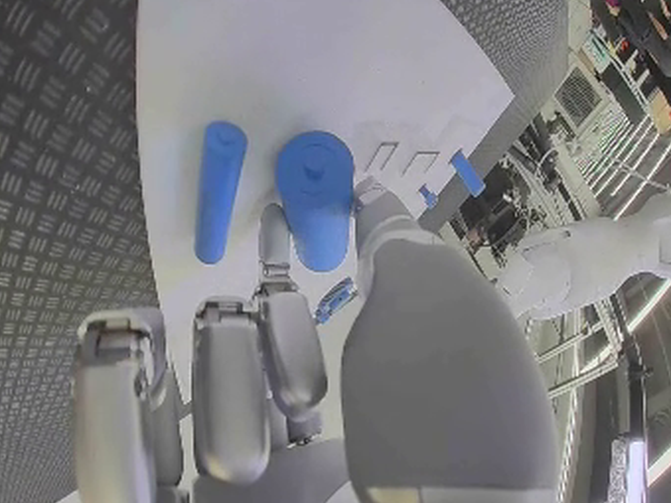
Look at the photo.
How long is the thinner blue rod @ (x=216, y=190) please (inches)? 2.0 inches
Say the depth of the thinner blue rod @ (x=216, y=190). (in inches) 3.3 inches
